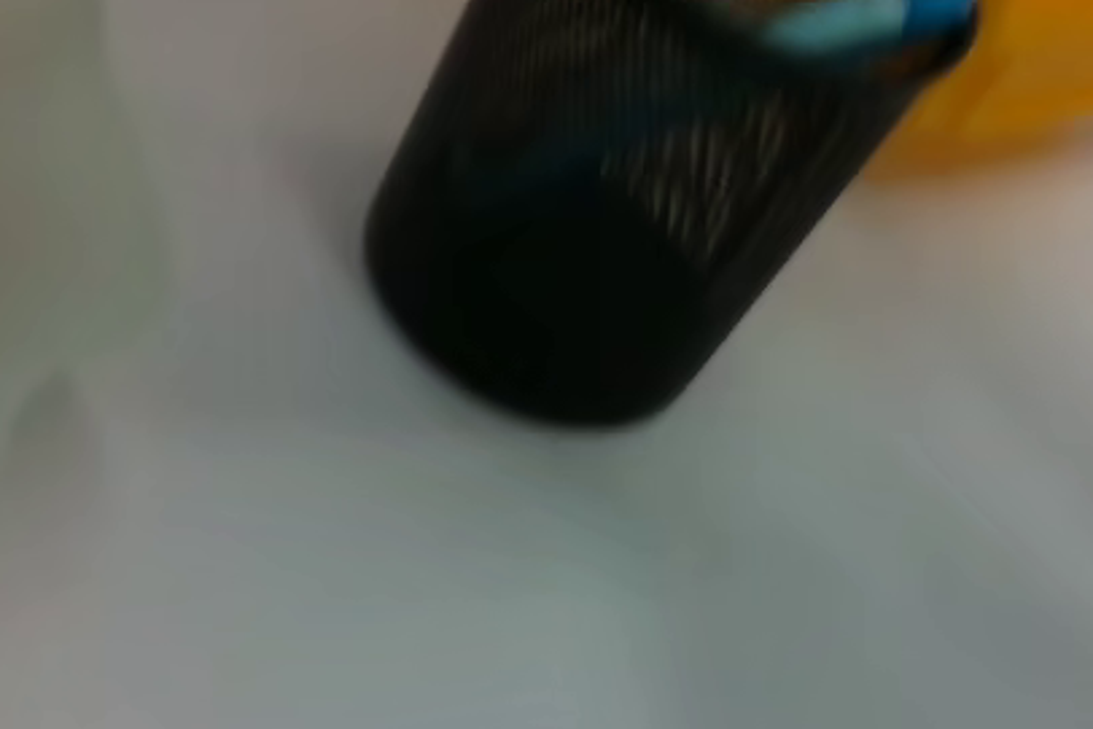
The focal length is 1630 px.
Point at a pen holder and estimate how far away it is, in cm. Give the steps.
Location: (615, 165)
Edges: (439, 71), (798, 244)
Size in the image = √((798 - 439)² + (244 - 71)²) = 399 px
Actual size ≈ 7.7 cm
Distance from the camera = focal length × actual size / size in the image = 1630 × 7.7 / 399 = 31.5 cm
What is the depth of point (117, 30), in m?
0.34
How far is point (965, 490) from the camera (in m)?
0.38
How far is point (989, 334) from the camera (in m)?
0.41
